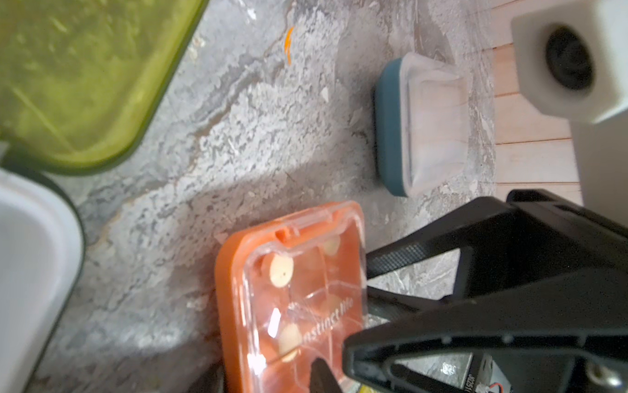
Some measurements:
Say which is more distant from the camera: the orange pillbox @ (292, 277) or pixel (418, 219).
pixel (418, 219)
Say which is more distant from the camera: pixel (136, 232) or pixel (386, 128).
pixel (386, 128)
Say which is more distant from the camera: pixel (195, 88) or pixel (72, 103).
pixel (195, 88)
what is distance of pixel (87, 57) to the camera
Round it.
around 6 cm
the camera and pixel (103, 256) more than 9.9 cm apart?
no
